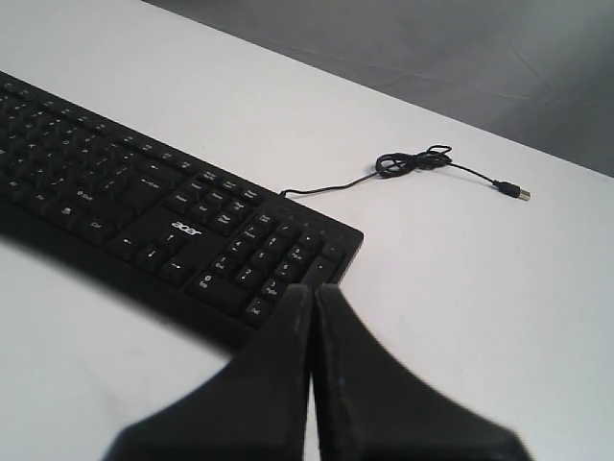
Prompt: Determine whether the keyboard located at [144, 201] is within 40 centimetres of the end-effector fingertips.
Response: yes

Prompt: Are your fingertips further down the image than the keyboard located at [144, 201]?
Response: yes

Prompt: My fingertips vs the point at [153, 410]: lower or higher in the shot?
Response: higher

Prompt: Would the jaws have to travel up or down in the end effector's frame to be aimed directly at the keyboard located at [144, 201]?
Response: down

